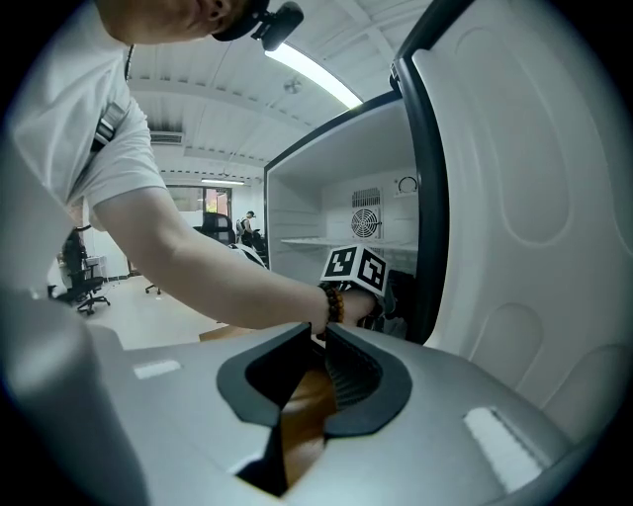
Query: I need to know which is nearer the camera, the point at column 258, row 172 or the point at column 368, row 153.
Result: the point at column 368, row 153
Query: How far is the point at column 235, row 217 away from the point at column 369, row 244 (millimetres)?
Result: 4523 mm
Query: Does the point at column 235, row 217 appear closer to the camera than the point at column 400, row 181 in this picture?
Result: no
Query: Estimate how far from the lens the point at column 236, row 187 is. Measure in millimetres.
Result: 3834 mm
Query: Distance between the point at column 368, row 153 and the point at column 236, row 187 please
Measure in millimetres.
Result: 4655 mm
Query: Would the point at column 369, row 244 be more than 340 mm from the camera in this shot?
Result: no
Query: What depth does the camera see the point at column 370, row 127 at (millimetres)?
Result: 191 mm
